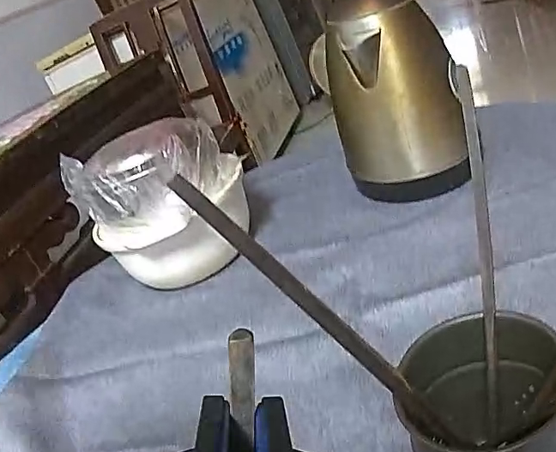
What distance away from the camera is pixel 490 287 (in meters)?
0.231

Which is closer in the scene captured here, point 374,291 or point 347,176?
point 374,291

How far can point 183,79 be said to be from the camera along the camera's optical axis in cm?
165.1

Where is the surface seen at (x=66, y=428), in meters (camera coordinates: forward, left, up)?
(0.424, 0.190, -0.182)

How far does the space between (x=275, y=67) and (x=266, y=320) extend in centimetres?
239.7

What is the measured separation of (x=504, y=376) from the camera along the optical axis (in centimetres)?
23.1

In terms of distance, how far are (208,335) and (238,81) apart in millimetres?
1879

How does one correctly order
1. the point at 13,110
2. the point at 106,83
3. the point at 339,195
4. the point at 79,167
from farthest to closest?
the point at 13,110 → the point at 106,83 → the point at 339,195 → the point at 79,167

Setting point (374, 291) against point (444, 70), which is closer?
point (374, 291)

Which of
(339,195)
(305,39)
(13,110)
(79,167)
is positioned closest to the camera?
(79,167)

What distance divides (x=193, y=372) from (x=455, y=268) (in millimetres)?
239

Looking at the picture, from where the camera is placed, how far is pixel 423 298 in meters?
0.410

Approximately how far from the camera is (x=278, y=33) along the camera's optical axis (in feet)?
9.127

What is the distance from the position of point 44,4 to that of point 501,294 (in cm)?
230.3

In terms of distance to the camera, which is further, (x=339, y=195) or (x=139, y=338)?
(x=339, y=195)

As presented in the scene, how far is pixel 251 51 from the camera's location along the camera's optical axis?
94.65 inches

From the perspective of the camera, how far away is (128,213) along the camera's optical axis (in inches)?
19.86

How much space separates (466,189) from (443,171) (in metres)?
0.032

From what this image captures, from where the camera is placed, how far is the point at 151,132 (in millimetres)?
541

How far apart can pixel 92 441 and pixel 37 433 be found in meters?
0.073

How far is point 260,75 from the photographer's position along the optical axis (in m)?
2.442

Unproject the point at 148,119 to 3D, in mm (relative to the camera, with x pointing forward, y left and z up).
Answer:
(925, 233, 196)

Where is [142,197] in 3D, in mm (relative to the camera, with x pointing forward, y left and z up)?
(504, 131, 29)
